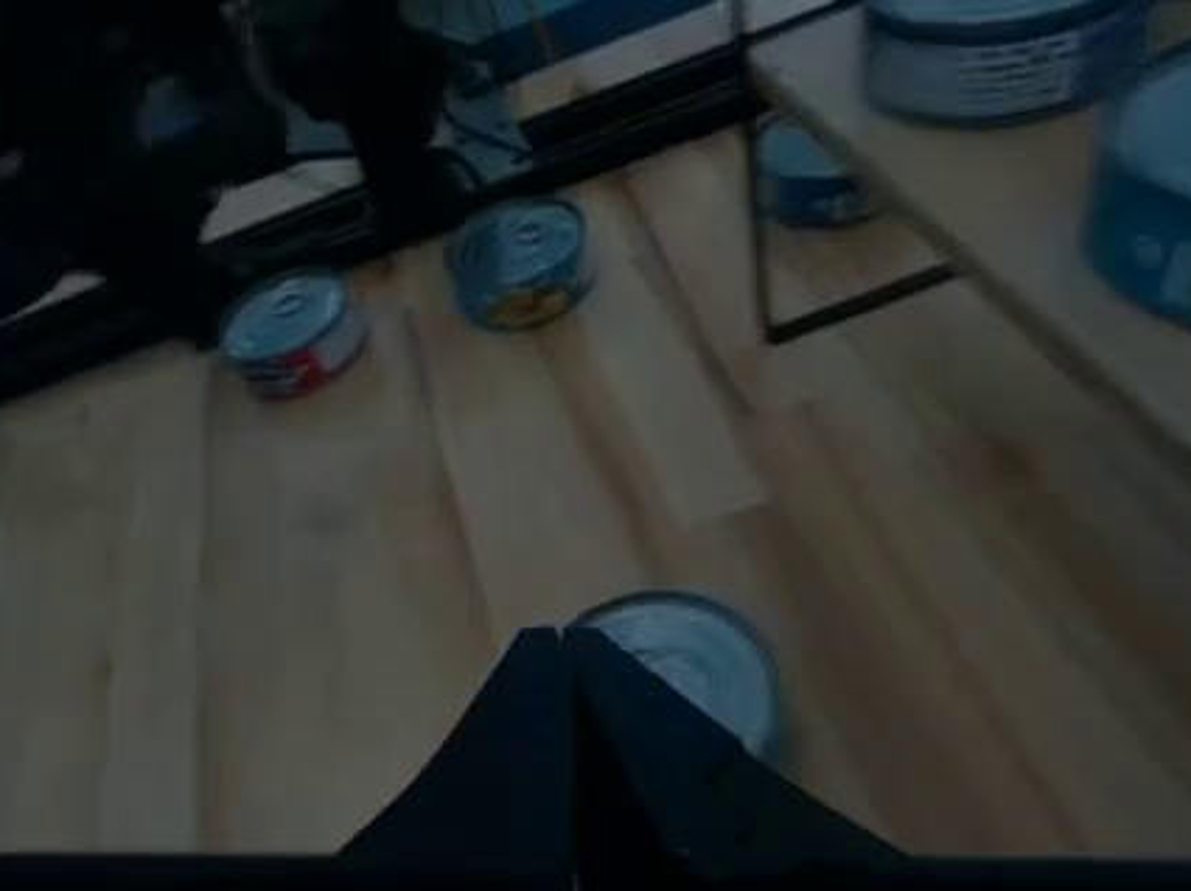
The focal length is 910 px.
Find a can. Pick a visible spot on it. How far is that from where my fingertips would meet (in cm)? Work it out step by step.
Where the fingertips would meet: pixel (559, 662), depth ≈ 10.9 cm
Can: pixel (517, 256), depth ≈ 51.9 cm
Ahead = object depth - fingertip depth = 51.9 - 10.9 = 41.0 cm
Right of the fingertips ≈ 1.6 cm
Down from the fingertips ≈ -16.2 cm
Straight-line distance = √(ahead² + right² + down²) = √(41.0² + 1.6² + (-16.2)²) = 44.1 cm
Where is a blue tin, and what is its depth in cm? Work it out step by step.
Location: (811, 194)
Opposite edges: (757, 141), (840, 225)
Span in the image = √((840 - 757)² + (225 - 141)²) = 118 px
True span ≈ 6.8 cm
Depth = focal length · true span / span in the image = 910 · 6.8 / 118 = 52.4 cm
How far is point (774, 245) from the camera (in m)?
0.506
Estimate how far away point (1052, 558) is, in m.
0.339
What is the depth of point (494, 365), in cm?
50.8
